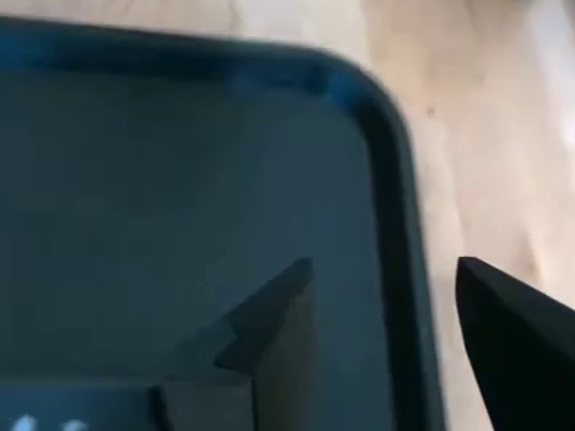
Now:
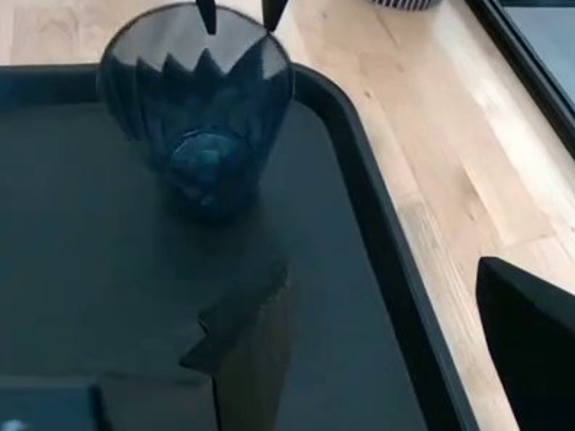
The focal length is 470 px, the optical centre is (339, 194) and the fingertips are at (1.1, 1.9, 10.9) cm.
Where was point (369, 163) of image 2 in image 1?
[408, 198]
